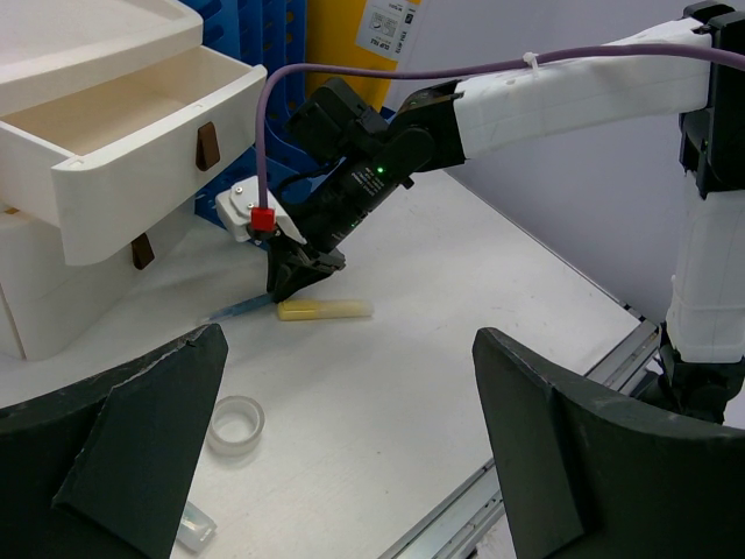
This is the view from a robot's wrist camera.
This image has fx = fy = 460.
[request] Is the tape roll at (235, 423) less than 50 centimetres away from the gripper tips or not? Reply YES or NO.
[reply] YES.
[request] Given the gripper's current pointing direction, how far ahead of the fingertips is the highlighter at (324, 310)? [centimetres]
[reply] 24
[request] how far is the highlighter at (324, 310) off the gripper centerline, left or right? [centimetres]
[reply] 4 left
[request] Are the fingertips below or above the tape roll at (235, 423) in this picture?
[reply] Above.
